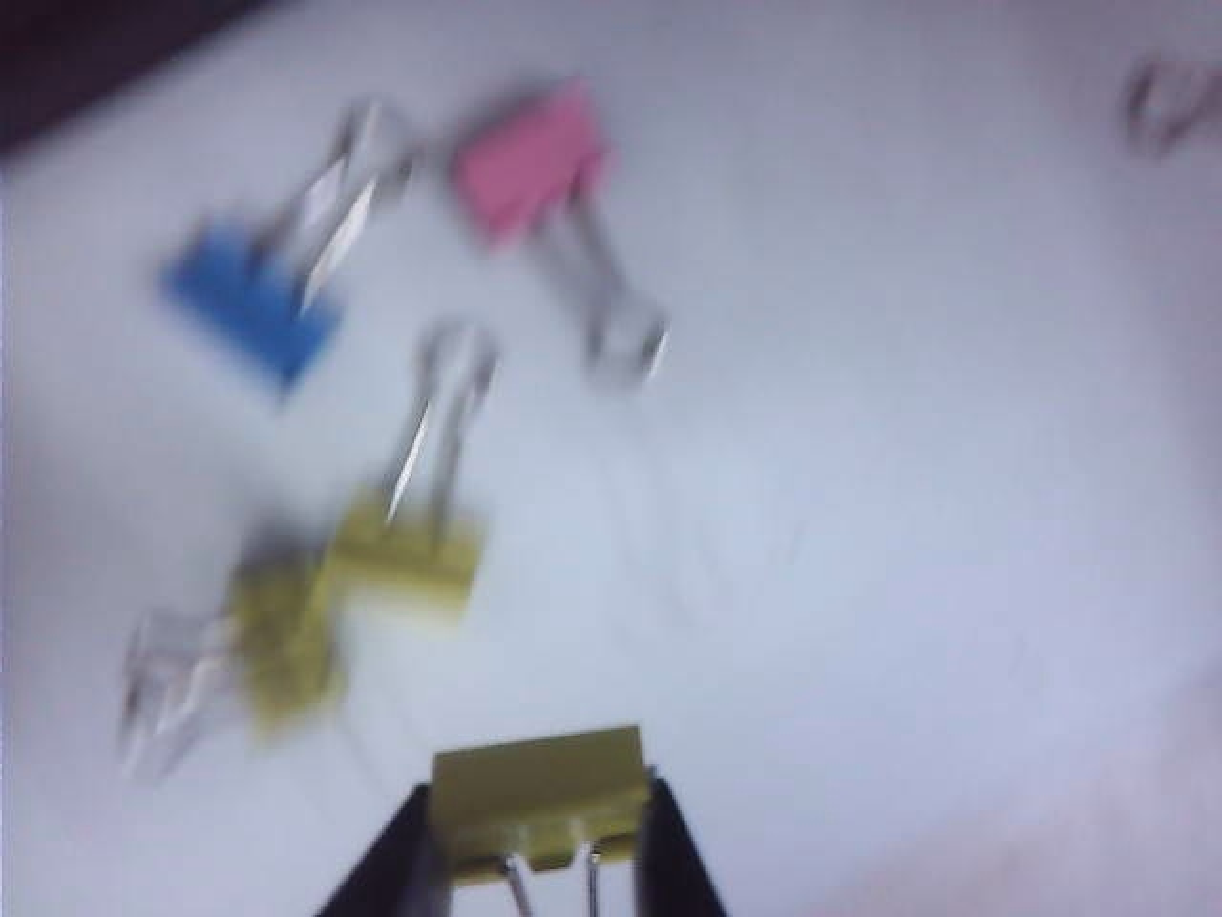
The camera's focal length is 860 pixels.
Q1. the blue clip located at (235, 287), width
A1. I'd say 0.6 in.

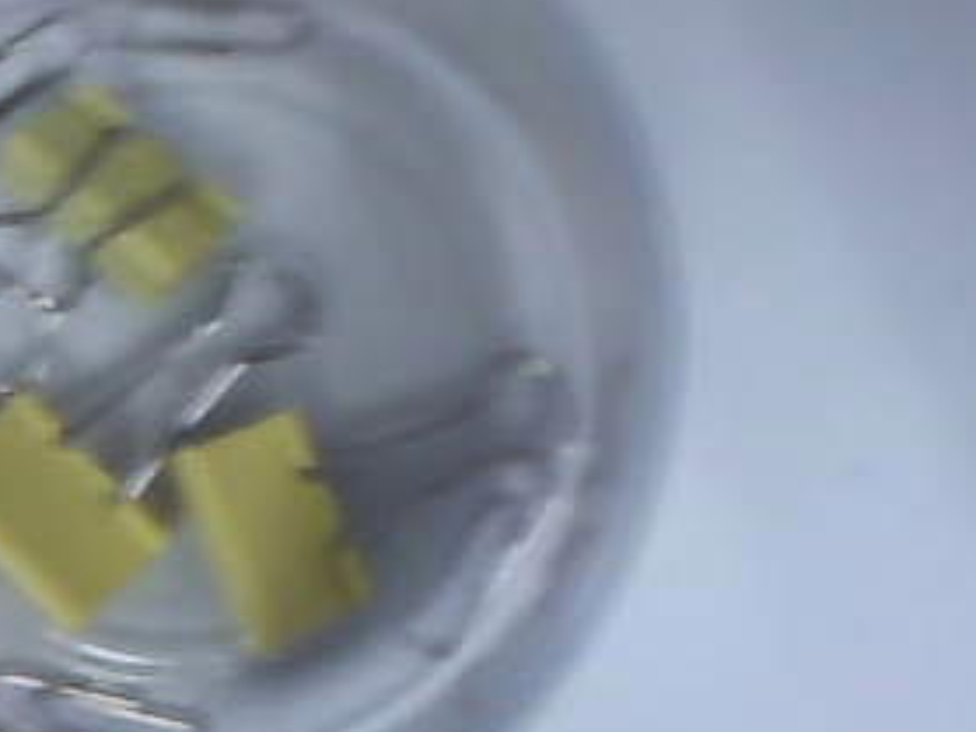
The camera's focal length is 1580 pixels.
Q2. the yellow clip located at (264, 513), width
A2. I'd say 0.6 in.

